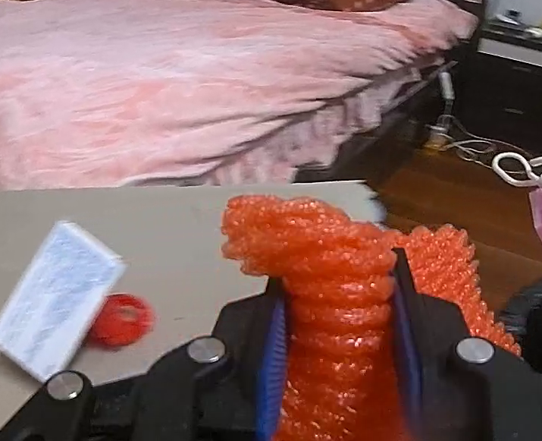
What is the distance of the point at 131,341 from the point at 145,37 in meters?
0.955

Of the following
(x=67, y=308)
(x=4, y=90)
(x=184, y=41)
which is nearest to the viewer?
(x=67, y=308)

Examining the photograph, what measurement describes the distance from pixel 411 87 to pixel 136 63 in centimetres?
96.9

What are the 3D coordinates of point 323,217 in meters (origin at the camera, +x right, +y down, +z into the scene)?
(0.011, -0.001, 0.101)

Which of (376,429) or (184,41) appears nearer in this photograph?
(376,429)

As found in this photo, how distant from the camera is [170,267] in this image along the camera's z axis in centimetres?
41.0

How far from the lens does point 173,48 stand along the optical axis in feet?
3.136

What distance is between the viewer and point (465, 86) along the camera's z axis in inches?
70.35

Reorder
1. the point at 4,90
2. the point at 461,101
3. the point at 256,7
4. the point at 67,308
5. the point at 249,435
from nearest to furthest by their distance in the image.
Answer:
the point at 249,435 → the point at 67,308 → the point at 4,90 → the point at 256,7 → the point at 461,101

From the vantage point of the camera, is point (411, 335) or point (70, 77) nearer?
point (411, 335)

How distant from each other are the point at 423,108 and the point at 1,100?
4.528 feet

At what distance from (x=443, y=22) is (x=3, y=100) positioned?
1585 mm

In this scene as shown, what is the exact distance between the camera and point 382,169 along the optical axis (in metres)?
1.450

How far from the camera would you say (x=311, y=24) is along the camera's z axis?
128.6 cm

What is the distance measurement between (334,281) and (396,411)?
1.40 inches

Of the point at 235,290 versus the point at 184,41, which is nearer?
the point at 235,290

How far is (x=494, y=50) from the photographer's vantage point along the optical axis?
1.635 m

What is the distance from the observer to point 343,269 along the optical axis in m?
0.097

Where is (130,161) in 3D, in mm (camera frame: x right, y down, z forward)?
(-210, -82, 666)

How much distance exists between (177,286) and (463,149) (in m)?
1.628

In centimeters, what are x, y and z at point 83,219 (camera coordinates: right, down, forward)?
(-19.9, 0.4, 46.6)

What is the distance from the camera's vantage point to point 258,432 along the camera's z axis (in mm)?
67

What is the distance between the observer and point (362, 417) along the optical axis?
0.325 feet
